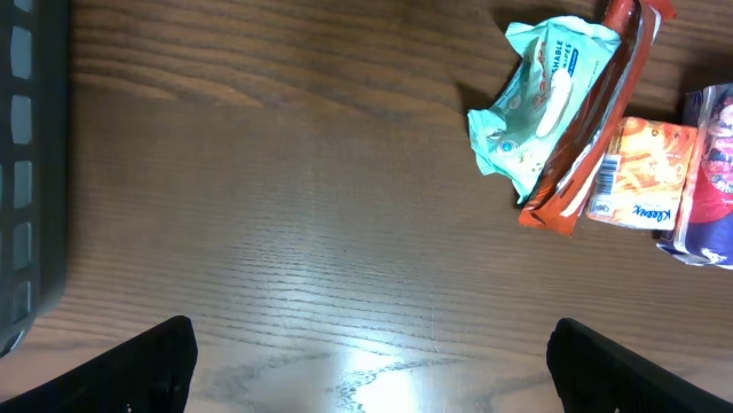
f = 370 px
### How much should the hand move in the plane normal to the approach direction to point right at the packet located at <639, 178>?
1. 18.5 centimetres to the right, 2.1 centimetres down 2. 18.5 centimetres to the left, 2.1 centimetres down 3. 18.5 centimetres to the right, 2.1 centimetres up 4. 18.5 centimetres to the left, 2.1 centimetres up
1. 18.5 centimetres to the right, 2.1 centimetres down

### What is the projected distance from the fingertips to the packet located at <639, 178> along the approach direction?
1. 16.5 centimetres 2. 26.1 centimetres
1. 16.5 centimetres

